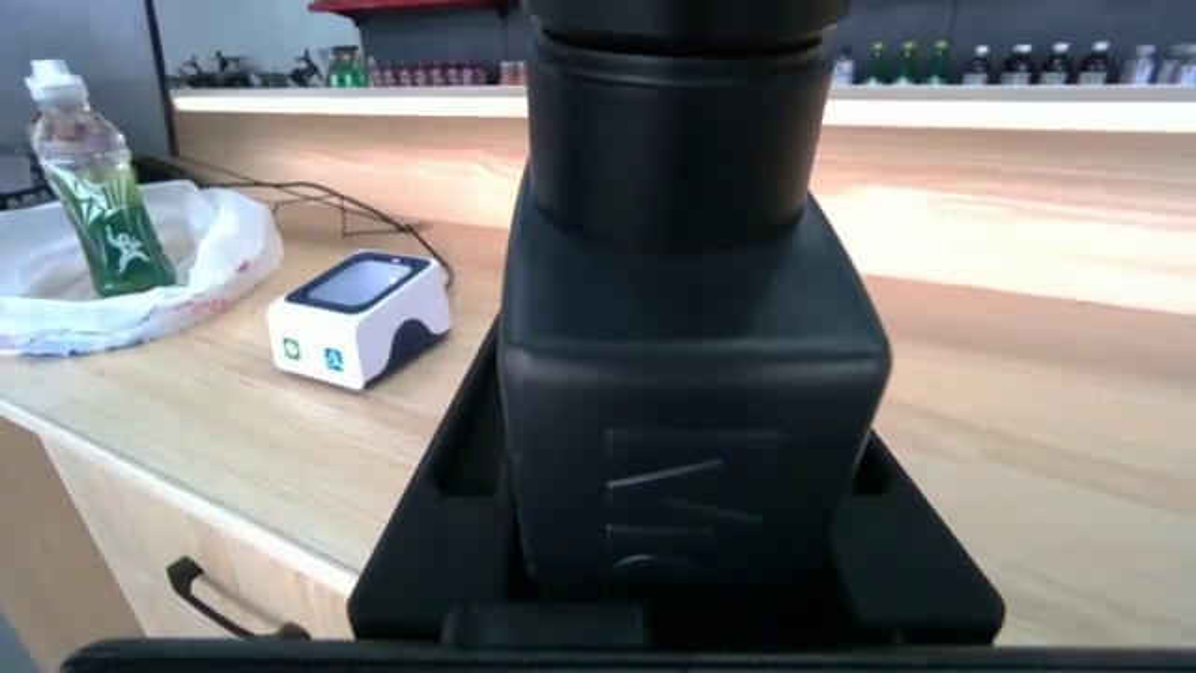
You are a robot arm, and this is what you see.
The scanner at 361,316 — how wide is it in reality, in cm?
15.0 cm.
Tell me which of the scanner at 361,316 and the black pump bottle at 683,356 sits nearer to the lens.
The black pump bottle.
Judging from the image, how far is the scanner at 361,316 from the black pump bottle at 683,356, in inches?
17.1 in.
